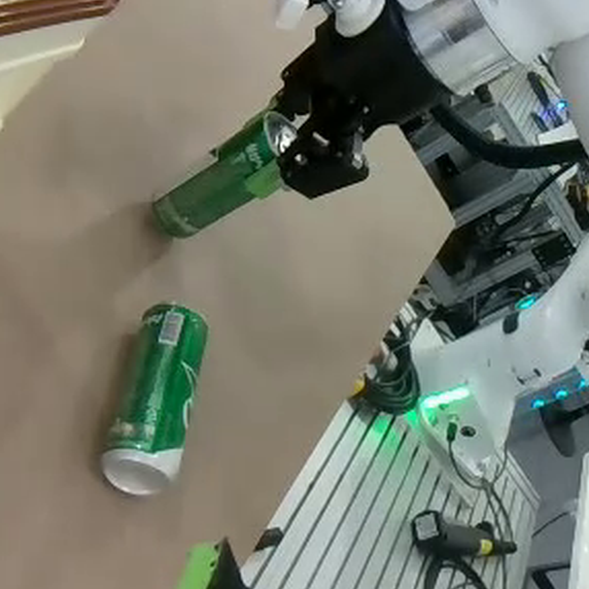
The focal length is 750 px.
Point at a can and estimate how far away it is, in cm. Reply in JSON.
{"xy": [149, 431], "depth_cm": 49.7}
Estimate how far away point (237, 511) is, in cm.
61.3
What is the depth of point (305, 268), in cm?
91.2
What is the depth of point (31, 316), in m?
0.504
